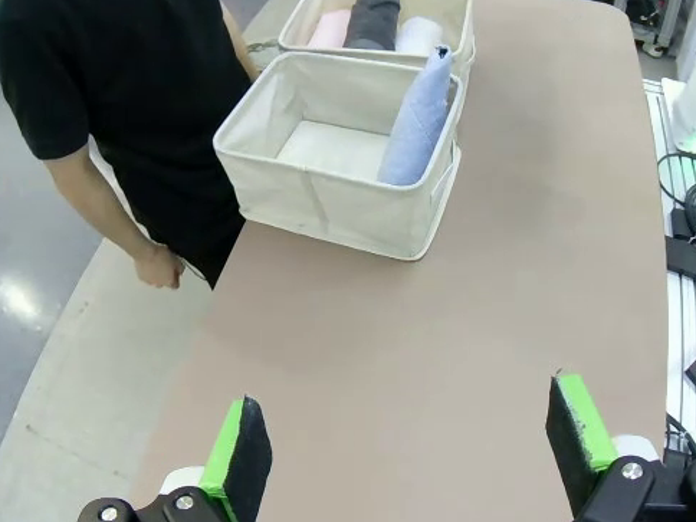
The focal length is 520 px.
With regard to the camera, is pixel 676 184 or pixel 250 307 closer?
pixel 250 307

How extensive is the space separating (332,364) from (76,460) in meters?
1.28

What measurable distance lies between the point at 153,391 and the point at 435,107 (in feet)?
4.32

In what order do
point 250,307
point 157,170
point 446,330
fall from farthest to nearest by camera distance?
point 157,170, point 250,307, point 446,330

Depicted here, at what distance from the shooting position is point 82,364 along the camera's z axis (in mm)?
1621

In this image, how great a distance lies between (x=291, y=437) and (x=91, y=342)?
137.9 centimetres

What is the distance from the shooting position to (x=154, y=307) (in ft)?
5.63

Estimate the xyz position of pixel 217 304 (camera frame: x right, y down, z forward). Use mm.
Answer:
(-171, 57, 672)

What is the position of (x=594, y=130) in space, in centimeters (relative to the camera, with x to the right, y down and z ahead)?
(40.3, -21.3, 77.0)

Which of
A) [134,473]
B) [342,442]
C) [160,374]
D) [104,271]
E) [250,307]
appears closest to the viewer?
[342,442]

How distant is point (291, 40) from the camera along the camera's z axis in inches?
30.98

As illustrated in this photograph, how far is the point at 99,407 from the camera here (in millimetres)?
1521

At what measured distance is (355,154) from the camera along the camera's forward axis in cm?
78.0

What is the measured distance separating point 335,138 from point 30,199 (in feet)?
6.59

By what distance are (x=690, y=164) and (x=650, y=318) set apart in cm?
51.0

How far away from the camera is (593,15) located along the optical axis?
95.2 cm

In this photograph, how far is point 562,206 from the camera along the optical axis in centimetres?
69.6

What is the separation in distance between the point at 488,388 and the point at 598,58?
0.69m

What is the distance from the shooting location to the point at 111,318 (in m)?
1.71

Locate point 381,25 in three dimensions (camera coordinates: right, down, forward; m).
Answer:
(0.051, -0.357, 0.734)

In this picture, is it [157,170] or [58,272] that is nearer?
[157,170]

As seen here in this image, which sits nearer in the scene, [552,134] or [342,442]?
[342,442]

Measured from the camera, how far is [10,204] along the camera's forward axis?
2.15m
